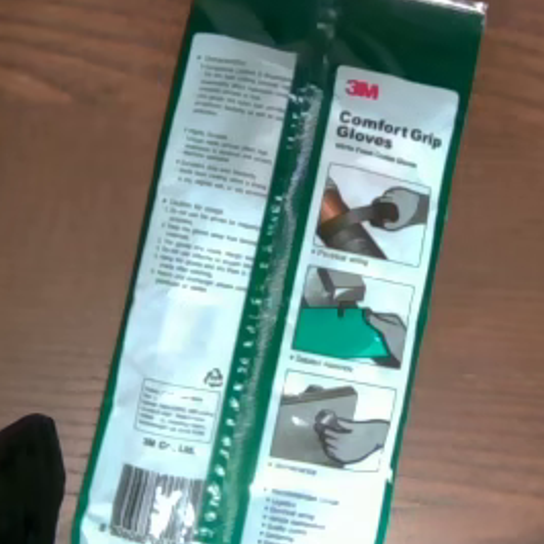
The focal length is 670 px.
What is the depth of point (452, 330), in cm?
31.2
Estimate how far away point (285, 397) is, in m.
0.288
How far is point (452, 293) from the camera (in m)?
0.313
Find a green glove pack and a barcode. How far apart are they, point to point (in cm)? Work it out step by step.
Green glove pack: pixel (236, 491), depth ≈ 28.2 cm
Barcode: pixel (154, 506), depth ≈ 27.8 cm
Gap in the image plane ≈ 3.4 cm
Depth gap = 28.2 - 27.8 = 0.4 cm
Straight-line distance = sqrt(gap in the image plane^2 + depth gap^2) = sqrt(3.4^2 + 0.4^2) = 3.4 cm
